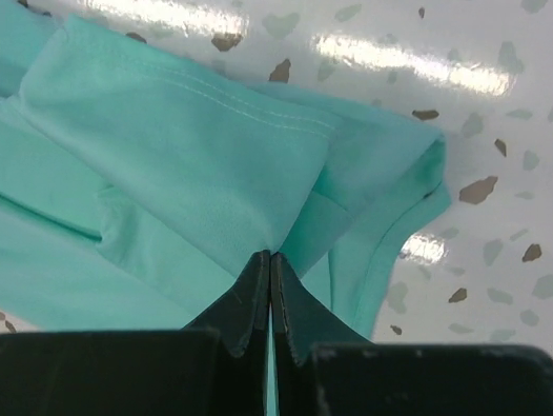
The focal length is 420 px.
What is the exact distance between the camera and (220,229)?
158mm

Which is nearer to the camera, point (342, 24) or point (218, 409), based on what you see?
point (218, 409)

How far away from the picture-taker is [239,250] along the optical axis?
15.6 centimetres

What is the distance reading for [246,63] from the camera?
253 millimetres

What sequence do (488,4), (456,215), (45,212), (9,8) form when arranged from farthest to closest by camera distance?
(45,212), (9,8), (456,215), (488,4)

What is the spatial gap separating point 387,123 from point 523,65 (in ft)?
0.25

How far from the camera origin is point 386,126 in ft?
0.75

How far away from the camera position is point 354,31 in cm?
23.3

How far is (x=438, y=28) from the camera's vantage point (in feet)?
0.73

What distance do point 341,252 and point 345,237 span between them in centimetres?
1.0

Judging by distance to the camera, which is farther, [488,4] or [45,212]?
[45,212]

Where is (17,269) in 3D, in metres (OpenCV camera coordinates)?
(-0.217, 0.051, 0.341)

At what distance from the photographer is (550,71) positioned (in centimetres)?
21.5

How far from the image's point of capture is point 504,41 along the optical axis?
217 mm

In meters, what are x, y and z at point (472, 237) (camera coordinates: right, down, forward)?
(0.117, 0.018, 0.247)

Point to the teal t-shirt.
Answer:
(172, 155)

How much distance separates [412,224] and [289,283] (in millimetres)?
162

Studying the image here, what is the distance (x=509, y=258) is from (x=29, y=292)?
0.36 meters
